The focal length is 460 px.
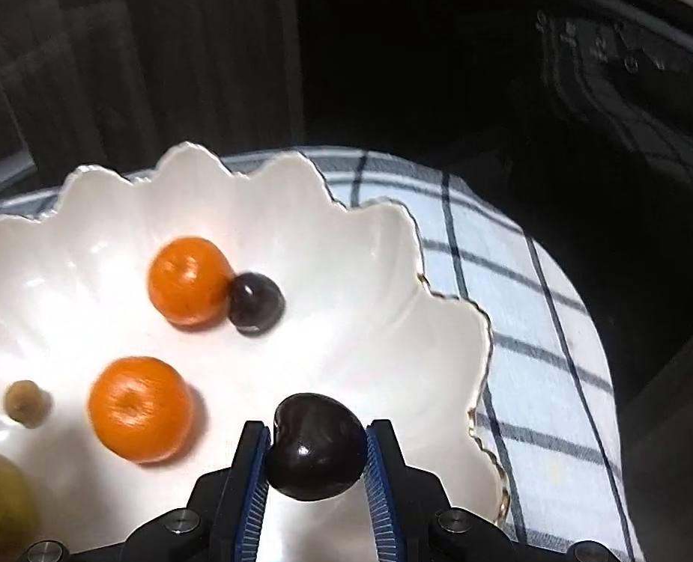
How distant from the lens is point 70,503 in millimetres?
167

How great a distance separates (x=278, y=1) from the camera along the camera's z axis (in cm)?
56.2

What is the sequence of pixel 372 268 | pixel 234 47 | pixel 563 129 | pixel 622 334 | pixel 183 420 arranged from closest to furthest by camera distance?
pixel 183 420 < pixel 372 268 < pixel 563 129 < pixel 622 334 < pixel 234 47

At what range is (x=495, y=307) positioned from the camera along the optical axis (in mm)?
244

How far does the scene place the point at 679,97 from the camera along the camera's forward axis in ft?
0.80

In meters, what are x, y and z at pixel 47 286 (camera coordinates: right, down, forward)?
(-0.167, 0.001, 0.220)

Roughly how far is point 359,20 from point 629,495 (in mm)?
649

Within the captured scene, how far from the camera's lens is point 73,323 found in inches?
8.86

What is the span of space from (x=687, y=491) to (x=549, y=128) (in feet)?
1.31

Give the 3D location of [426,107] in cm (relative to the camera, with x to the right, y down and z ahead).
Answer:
(9.0, -19.1, 47.9)

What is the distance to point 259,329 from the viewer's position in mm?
226

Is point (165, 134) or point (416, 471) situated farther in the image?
point (165, 134)

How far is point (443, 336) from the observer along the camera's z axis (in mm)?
168

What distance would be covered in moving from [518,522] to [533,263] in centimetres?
15.9

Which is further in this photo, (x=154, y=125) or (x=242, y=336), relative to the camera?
(x=154, y=125)

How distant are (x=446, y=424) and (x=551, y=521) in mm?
78

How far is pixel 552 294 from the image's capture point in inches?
10.13

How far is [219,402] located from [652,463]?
464 millimetres

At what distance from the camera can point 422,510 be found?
3.27 inches

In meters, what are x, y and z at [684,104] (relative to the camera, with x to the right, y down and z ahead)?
(0.238, -0.127, 0.242)

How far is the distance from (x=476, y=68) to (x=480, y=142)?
0.08 metres

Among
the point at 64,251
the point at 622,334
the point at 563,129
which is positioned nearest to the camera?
the point at 64,251

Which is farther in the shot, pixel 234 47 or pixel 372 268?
pixel 234 47
